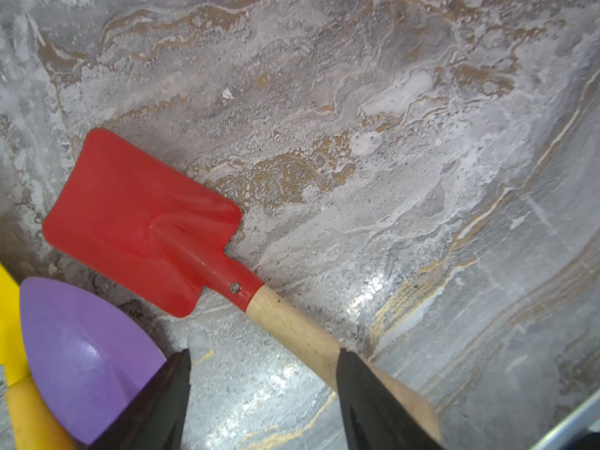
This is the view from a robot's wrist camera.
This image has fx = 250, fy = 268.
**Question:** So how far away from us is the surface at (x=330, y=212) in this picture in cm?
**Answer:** 14.5 centimeters

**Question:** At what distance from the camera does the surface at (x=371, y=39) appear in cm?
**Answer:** 14.4 centimeters

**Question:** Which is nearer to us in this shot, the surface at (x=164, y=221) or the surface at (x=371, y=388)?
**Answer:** the surface at (x=371, y=388)

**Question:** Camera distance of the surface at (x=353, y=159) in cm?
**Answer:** 14.5 centimeters

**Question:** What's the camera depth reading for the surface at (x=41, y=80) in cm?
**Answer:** 13.2 centimeters

